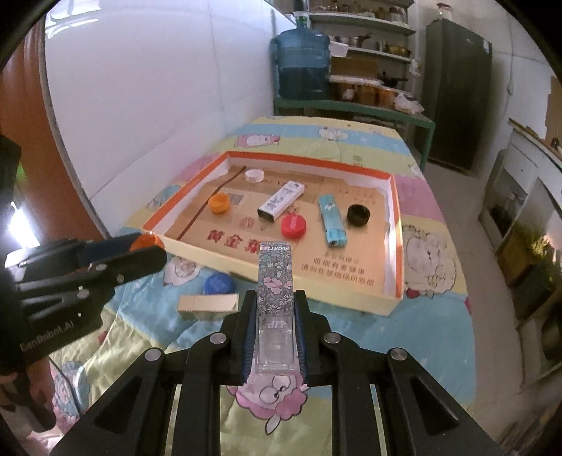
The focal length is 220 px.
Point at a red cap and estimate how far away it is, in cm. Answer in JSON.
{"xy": [293, 226], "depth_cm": 24.8}
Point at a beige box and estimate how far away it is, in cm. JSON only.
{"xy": [208, 303], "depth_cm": 18.4}
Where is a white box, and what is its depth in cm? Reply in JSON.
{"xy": [280, 201], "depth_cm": 27.9}
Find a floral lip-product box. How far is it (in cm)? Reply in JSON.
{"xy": [275, 277], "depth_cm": 11.9}
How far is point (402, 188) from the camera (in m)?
0.33
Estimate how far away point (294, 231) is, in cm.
24.6
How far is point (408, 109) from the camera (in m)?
0.76
